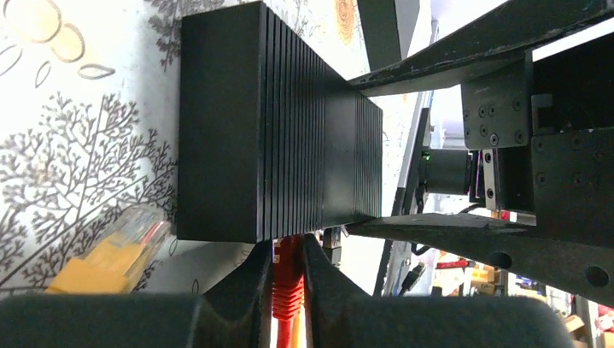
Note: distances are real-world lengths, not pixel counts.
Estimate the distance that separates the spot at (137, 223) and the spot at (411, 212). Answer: 41.8 centimeters
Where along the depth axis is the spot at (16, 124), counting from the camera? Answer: 7.1 centimeters
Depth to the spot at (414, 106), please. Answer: 50.1 centimeters
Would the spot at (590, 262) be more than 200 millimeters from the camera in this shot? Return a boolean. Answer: False
